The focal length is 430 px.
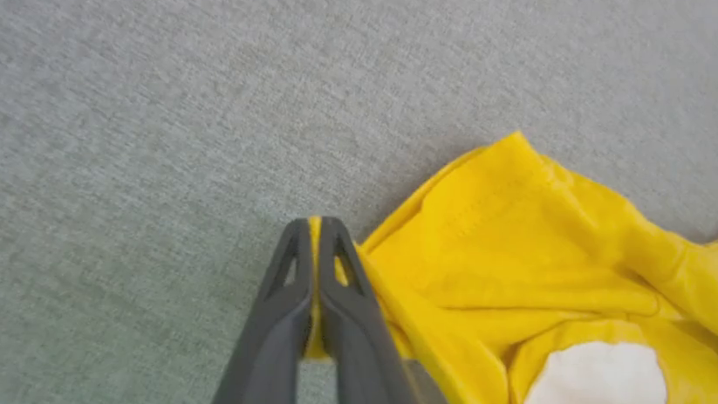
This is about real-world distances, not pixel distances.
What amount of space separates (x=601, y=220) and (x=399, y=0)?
10.4cm

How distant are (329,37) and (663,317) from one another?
167 millimetres

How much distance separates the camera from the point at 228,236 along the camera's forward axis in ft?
0.393

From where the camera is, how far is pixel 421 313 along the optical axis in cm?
13.1

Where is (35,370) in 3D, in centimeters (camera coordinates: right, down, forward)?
(-8.2, 4.3, 9.6)

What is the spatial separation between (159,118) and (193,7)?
1.42 inches

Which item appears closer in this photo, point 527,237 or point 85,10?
point 85,10

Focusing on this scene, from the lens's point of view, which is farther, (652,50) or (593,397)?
(652,50)

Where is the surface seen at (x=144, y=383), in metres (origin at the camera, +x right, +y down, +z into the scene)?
(-0.058, 0.049, 0.108)

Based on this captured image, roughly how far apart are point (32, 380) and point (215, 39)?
0.349 ft

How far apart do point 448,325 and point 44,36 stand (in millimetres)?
143

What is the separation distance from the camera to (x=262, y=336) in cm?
7.2

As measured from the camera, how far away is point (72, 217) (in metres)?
0.102

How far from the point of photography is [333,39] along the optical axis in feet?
0.462

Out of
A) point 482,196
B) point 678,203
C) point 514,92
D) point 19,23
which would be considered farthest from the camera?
point 678,203

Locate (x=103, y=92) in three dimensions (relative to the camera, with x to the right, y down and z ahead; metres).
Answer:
(-0.070, -0.030, 0.108)

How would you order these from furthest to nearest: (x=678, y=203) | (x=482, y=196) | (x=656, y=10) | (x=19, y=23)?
(x=656, y=10)
(x=678, y=203)
(x=482, y=196)
(x=19, y=23)

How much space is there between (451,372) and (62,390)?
0.107 m

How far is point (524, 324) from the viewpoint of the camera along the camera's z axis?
154mm

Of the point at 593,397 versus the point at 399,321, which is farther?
the point at 593,397

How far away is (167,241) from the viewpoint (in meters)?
0.113

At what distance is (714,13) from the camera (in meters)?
0.262

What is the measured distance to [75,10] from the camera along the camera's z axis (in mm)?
106
